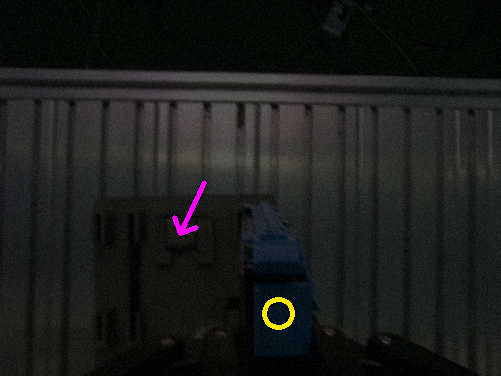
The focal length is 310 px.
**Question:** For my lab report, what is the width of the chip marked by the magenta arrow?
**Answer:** Approximately 3.3 cm.

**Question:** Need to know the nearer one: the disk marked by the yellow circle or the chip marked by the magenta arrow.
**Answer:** The disk, I think.

